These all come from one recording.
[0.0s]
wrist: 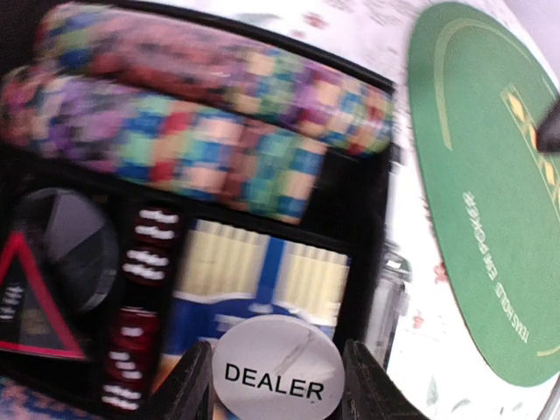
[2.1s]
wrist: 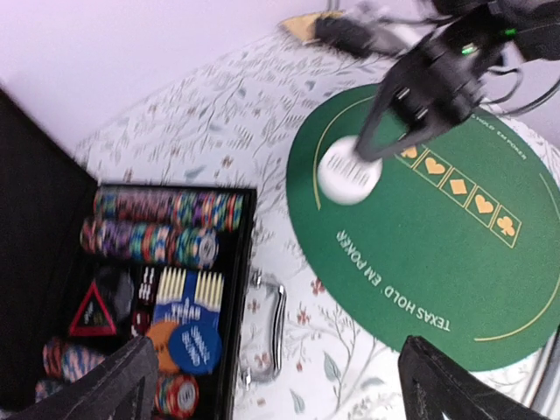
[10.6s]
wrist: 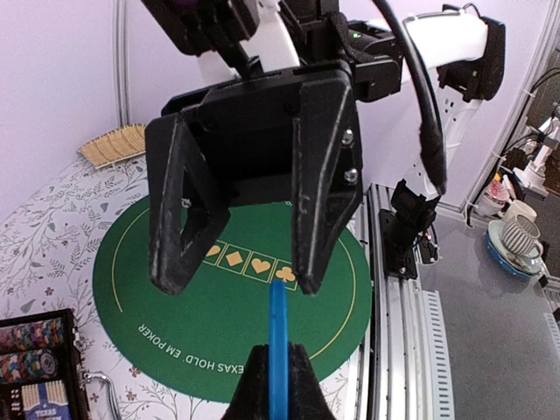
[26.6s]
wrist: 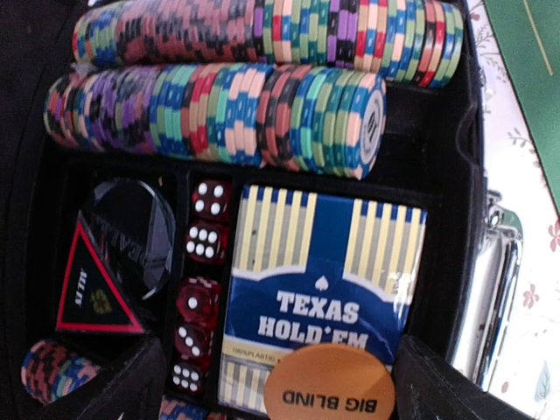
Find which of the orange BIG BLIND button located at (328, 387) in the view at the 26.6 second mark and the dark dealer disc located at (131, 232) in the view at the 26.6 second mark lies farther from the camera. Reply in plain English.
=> Between the orange BIG BLIND button located at (328, 387) in the view at the 26.6 second mark and the dark dealer disc located at (131, 232) in the view at the 26.6 second mark, the more distant from the lens is the dark dealer disc.
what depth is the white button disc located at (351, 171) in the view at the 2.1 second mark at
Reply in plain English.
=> The white button disc located at (351, 171) in the view at the 2.1 second mark appears at a camera distance of 22.2 centimetres.
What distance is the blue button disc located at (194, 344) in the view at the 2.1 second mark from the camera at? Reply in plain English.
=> Looking through the camera, the blue button disc located at (194, 344) in the view at the 2.1 second mark is about 23.3 centimetres away.
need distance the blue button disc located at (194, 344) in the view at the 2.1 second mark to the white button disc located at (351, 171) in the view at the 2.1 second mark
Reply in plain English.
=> A string stretched from the blue button disc located at (194, 344) in the view at the 2.1 second mark to the white button disc located at (351, 171) in the view at the 2.1 second mark would measure 19.5 centimetres.
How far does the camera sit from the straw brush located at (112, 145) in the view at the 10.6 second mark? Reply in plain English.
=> The range from the camera to the straw brush located at (112, 145) in the view at the 10.6 second mark is 68.9 centimetres.
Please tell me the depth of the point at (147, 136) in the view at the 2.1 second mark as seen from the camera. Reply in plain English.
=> The point at (147, 136) in the view at the 2.1 second mark is at a depth of 42.2 centimetres.
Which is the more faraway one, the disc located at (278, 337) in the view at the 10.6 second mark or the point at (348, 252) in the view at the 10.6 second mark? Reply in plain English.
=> Of the two, the disc located at (278, 337) in the view at the 10.6 second mark and the point at (348, 252) in the view at the 10.6 second mark, the farther is the point at (348, 252) in the view at the 10.6 second mark.
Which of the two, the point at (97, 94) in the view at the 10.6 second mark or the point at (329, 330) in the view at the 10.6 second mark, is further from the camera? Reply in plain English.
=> Depth comparison of the point at (97, 94) in the view at the 10.6 second mark and the point at (329, 330) in the view at the 10.6 second mark: the farther is the point at (97, 94) in the view at the 10.6 second mark.
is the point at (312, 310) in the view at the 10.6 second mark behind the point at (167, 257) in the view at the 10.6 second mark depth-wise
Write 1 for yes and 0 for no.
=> 1
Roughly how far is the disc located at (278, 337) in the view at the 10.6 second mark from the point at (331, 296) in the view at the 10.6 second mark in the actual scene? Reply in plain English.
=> Taking depth into account, the disc located at (278, 337) in the view at the 10.6 second mark and the point at (331, 296) in the view at the 10.6 second mark are 41.2 centimetres apart.
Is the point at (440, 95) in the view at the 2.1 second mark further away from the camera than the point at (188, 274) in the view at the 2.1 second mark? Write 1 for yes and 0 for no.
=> 0
